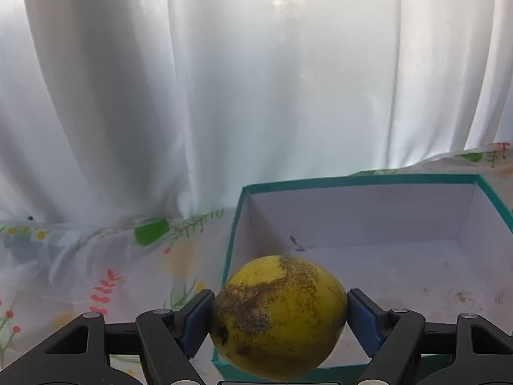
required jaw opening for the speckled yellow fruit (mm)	52
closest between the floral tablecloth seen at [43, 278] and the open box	open box
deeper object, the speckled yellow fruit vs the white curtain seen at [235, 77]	white curtain
